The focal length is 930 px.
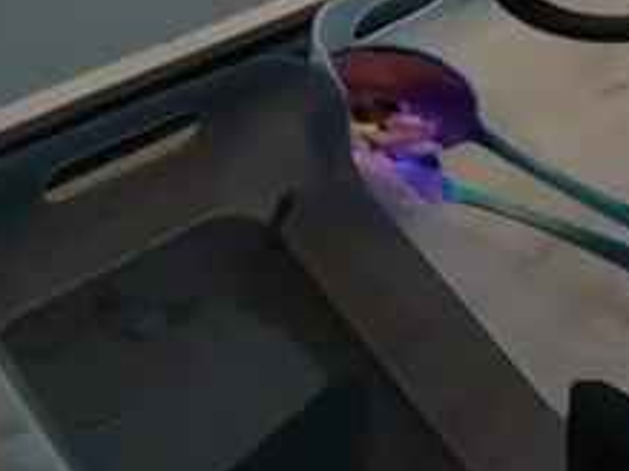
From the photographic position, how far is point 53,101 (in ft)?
1.183

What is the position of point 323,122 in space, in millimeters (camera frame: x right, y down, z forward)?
(4, -39, 327)

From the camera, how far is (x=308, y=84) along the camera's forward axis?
31.9cm

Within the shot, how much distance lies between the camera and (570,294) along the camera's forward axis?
0.398 metres

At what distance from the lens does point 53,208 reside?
29.5 cm

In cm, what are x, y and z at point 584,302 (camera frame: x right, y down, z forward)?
(11.9, 3.0, 39.9)

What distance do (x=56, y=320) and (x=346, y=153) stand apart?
115 millimetres

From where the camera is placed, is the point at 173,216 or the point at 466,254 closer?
the point at 173,216

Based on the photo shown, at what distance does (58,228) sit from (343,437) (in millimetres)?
235

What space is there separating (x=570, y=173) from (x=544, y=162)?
0.046 feet

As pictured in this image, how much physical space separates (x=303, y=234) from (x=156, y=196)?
6.1 cm

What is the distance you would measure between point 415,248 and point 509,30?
20.3cm

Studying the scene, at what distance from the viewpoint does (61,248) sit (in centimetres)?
31.4

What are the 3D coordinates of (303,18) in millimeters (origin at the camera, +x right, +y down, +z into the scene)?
(-4, -95, 413)

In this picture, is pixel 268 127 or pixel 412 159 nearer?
pixel 268 127

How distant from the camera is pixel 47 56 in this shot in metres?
1.447

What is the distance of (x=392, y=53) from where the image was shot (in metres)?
0.363

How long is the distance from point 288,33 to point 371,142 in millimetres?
71

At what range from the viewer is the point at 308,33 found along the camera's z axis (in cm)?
41.1

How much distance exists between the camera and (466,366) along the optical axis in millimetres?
322
